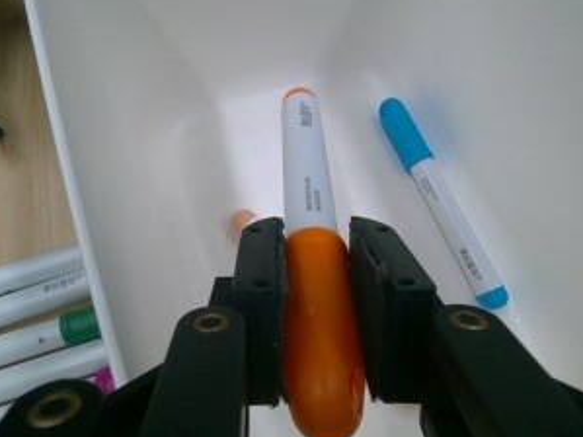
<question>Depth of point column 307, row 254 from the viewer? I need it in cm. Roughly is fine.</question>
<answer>10 cm</answer>
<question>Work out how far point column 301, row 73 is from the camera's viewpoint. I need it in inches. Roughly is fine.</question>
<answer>10 in</answer>
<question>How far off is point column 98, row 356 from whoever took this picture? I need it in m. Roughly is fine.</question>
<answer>0.20 m</answer>
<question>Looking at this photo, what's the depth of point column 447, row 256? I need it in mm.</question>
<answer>240 mm</answer>
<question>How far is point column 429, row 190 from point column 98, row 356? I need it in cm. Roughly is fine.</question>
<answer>19 cm</answer>
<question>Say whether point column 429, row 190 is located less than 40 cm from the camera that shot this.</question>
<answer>yes</answer>
